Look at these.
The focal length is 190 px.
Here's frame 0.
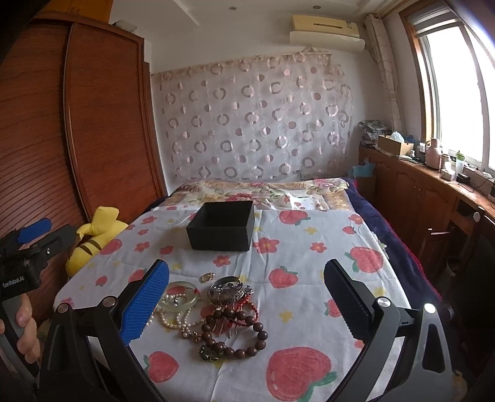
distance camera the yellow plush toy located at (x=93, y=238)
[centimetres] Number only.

61

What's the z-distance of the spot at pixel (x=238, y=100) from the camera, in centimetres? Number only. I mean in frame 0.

190

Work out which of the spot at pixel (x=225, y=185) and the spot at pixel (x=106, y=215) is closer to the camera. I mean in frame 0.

spot at pixel (x=106, y=215)

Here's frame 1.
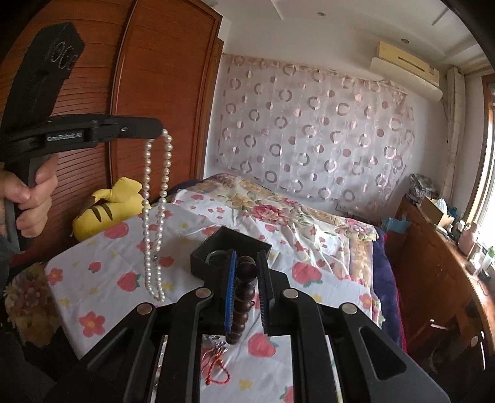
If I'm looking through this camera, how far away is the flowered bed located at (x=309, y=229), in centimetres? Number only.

108

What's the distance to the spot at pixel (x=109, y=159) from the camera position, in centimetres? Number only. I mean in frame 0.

88

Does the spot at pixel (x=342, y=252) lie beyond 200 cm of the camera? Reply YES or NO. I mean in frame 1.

NO

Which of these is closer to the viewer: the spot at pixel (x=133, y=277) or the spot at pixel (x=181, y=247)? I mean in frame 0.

spot at pixel (x=133, y=277)

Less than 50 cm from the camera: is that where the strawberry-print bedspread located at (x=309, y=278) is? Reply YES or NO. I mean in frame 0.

YES

